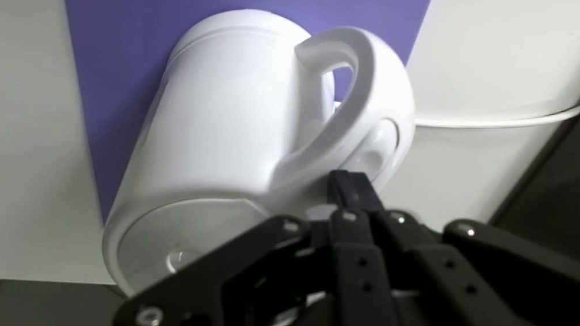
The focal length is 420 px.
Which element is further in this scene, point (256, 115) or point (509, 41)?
point (509, 41)

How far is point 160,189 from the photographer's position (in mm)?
179

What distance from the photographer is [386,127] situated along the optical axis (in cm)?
17.9

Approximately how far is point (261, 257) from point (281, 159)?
89 millimetres

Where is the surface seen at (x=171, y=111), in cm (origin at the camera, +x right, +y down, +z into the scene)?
(-6.3, -2.7, 21.9)

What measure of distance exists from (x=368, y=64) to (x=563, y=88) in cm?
24.0

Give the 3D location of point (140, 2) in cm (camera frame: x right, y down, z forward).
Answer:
(-10.8, -11.6, 29.7)

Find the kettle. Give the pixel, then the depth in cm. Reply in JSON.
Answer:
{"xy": [214, 116], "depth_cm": 20.5}

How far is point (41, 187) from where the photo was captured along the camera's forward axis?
41.9cm

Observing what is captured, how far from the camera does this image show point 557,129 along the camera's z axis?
372 mm

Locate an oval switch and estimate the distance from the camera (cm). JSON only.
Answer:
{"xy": [377, 151], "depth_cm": 17.6}

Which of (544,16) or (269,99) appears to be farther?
(544,16)

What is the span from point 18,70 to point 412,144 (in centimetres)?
34.0

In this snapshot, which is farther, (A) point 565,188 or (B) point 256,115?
(A) point 565,188

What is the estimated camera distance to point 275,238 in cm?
11.4

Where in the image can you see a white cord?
(495, 123)

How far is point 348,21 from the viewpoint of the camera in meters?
0.306

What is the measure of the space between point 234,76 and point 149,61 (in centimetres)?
12.8

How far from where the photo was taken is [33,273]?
1.695ft

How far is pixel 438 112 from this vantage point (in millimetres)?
358
